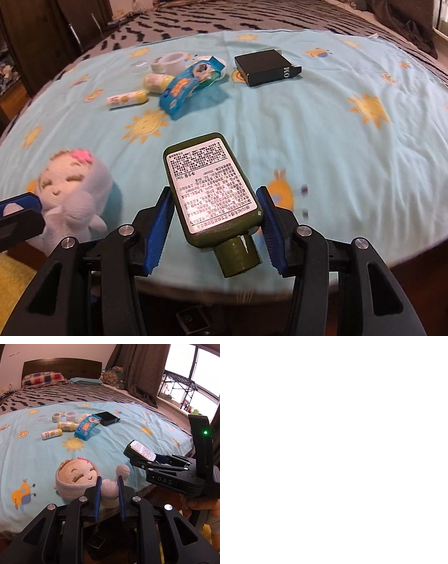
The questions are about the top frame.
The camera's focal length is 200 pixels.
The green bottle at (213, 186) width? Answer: I'd estimate 0.038 m.
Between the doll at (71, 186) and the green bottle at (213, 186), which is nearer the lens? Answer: It looks like the green bottle is nearer.
